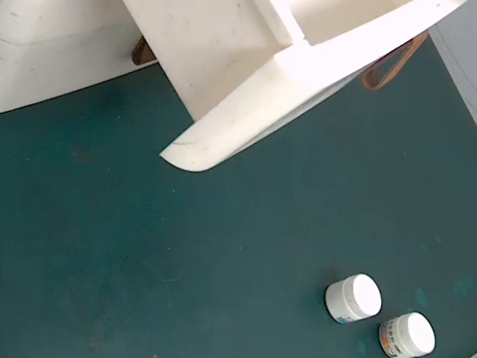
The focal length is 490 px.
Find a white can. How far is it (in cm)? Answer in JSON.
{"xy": [353, 298], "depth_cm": 40.9}
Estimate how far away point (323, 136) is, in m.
0.506
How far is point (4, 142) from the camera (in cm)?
33.5
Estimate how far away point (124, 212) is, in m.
0.361
